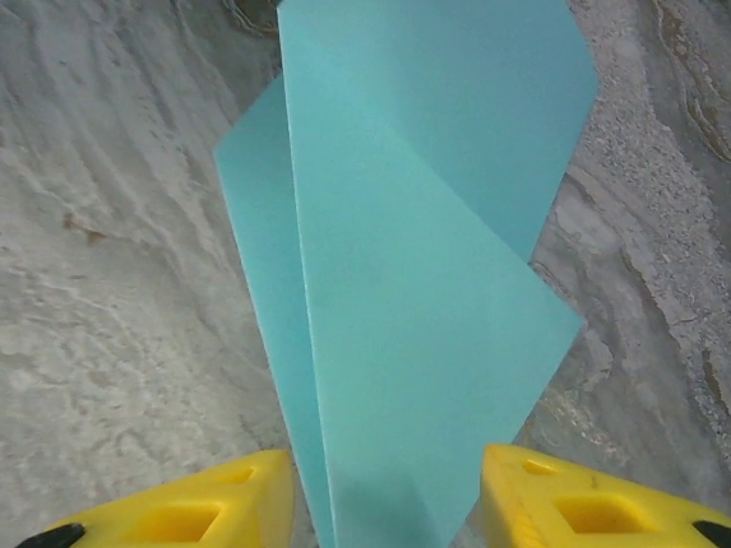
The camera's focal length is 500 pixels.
**Question:** I'm trying to figure out how much farther back the point at <223, 63> is than the point at <0, 193>. Any idea, in inches?
**Answer:** 1.1 in farther.

**Question:** I'm trying to figure out how much farther back the point at <605, 19> is than the point at <77, 314>. Any idea, in inches?
**Answer:** 3.3 in farther.

**Question:** Could you estimate how far the point at <109, 467> is from the camera, in inches?
**Answer:** The camera is 4.5 in from the point at <109, 467>.

**Question:** Could you estimate how far the point at <277, 363> is from the camera, in inches?
**Answer:** The point at <277, 363> sits about 4.9 in away.

**Question:** So is the point at <174, 334> further from the camera than 7 in, would you say? (Y/N)
**Answer:** N

